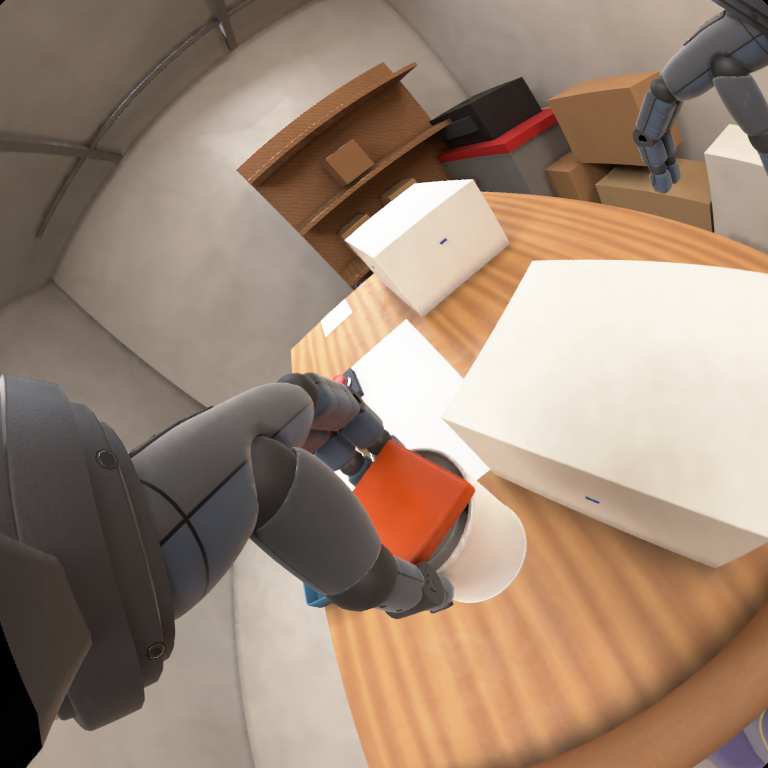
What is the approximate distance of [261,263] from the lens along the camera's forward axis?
242.0 centimetres

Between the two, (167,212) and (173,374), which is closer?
(167,212)

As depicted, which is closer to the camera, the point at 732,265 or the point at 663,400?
the point at 663,400

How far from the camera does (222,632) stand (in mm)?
1446

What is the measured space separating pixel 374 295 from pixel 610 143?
1.353 metres

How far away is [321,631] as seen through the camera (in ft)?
4.045

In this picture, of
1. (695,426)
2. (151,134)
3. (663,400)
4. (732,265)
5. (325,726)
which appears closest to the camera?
(695,426)

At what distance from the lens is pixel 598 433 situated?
237mm

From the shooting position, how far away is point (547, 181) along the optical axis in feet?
4.731

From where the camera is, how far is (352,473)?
0.538 feet

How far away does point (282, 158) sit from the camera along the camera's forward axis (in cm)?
153.9

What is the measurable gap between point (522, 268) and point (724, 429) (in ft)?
2.165

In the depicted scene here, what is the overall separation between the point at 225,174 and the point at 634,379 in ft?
9.093

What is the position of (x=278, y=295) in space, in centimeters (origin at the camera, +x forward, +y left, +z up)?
(260.4, 89.9, 75.4)

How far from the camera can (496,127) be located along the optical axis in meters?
1.376

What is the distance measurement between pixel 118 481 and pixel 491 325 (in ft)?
2.345

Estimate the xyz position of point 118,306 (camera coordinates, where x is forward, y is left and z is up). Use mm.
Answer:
(2155, 2356, 688)

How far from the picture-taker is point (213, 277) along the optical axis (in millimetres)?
2348

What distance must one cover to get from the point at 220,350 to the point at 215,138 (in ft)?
6.055

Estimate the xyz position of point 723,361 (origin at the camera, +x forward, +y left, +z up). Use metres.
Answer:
(0.175, -0.302, 0.020)

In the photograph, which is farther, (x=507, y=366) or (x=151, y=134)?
(x=151, y=134)

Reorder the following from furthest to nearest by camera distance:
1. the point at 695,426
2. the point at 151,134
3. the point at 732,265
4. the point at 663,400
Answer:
the point at 151,134 > the point at 732,265 > the point at 663,400 > the point at 695,426

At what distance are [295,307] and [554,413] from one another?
2.689m
